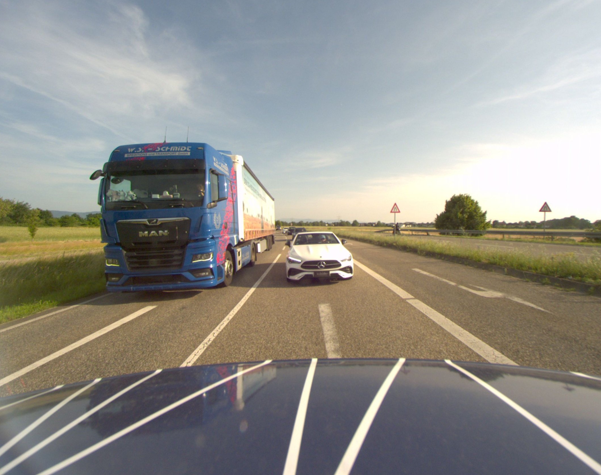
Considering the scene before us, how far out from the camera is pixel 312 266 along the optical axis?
21.5ft

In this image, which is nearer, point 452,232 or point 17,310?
point 17,310

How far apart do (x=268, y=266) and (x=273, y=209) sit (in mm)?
10566

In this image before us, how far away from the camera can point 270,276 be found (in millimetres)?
8995

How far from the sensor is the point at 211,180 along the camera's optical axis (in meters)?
6.03

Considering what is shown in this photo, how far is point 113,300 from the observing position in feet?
22.6

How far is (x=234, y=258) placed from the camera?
308 inches

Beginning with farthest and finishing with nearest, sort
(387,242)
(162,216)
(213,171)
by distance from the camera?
(387,242) > (213,171) > (162,216)

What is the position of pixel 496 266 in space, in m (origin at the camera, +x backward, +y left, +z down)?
(-7.86, -6.19, 0.91)

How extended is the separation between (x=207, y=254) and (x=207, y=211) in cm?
96

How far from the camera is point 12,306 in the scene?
7.04m

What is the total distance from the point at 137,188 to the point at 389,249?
14138 mm

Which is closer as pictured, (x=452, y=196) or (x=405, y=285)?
(x=405, y=285)

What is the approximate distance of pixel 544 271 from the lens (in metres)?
6.61

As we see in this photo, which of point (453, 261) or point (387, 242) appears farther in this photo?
point (387, 242)

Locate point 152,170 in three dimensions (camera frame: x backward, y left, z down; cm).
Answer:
(-589, 326, -149)

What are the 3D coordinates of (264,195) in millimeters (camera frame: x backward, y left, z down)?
(-15290, 2067, -2447)

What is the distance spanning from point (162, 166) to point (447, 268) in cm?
925

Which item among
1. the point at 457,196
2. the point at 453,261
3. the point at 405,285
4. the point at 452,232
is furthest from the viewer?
the point at 457,196

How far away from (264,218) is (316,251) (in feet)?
24.9

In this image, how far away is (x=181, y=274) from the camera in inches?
227

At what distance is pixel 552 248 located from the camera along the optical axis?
1380 centimetres

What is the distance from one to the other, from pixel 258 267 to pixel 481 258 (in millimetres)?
8580
